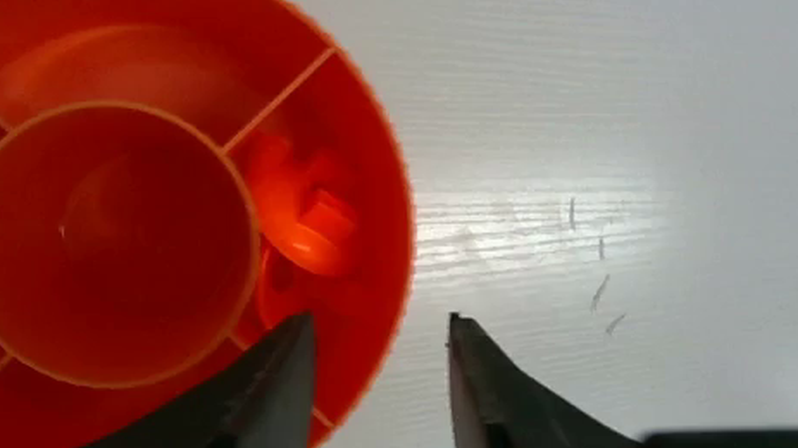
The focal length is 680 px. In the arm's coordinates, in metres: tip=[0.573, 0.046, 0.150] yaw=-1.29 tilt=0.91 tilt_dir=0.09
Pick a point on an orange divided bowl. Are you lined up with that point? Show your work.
Orange divided bowl: at (121, 161)
Spot straight below the gripper: (338, 310)
Gap right in the picture ≈ -0.069 m
Gap up in the picture ≈ 0.050 m
Picture right, in the arm's axes = (cos(yaw), sin(yaw)) = (cos(-1.29), sin(-1.29)) = (0.277, -0.961)
Picture up, in the arm's axes = (-sin(yaw), cos(yaw)) = (0.961, 0.277)
Move = gap right × picture right + gap up × picture up = -0.069 × (0.277, -0.961) + 0.050 × (0.961, 0.277) = (0.029, 0.080) m
New position = tip + move = (0.573, 0.046) + (0.029, 0.080) = (0.602, 0.126) m
Distance to move = √(0.029² + 0.080²) = 0.085 m
Lined up (within 0.02 m)? 0.085 ≥ 0.02, so no
